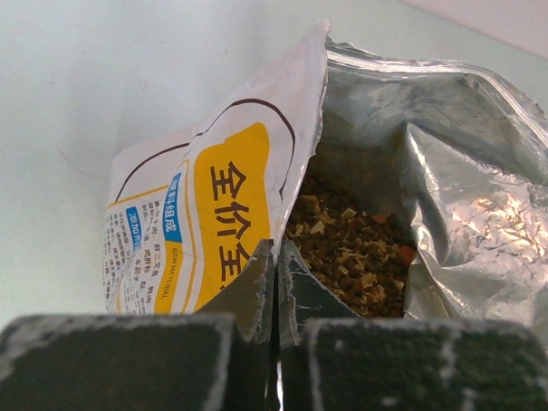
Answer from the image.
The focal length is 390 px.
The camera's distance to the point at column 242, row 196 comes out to 15 cm.
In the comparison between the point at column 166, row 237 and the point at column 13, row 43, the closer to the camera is the point at column 166, row 237.
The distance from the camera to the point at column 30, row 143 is 36 cm.
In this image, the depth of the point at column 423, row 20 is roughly 65 cm.
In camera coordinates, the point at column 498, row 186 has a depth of 21 cm.
